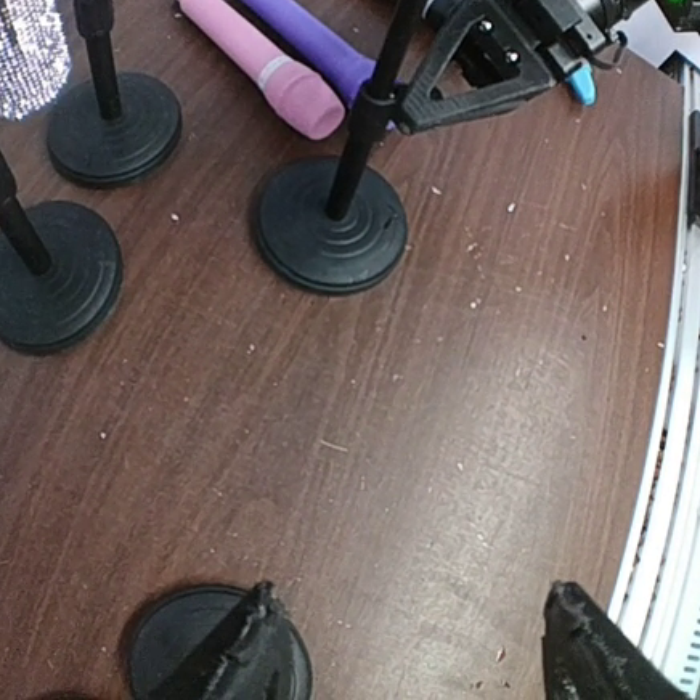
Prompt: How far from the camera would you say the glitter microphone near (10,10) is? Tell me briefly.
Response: Its depth is about 108mm.

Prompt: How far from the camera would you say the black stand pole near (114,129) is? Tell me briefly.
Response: Its depth is about 340mm.

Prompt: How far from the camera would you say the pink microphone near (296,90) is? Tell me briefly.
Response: Its depth is about 376mm.

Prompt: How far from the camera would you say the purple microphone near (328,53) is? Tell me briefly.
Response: Its depth is about 408mm.

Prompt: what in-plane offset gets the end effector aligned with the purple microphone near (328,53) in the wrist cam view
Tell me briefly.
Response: 75mm to the left and 129mm up in the gripper frame.

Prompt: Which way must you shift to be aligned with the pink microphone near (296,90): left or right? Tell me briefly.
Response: Left, that's it.

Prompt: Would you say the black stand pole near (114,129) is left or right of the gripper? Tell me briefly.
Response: I'd say left.

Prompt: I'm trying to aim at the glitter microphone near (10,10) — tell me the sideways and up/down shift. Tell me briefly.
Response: Jog 118mm to the left and 127mm up.

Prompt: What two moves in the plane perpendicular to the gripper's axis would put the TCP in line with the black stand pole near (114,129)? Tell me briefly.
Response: Move 224mm to the left and 82mm up.

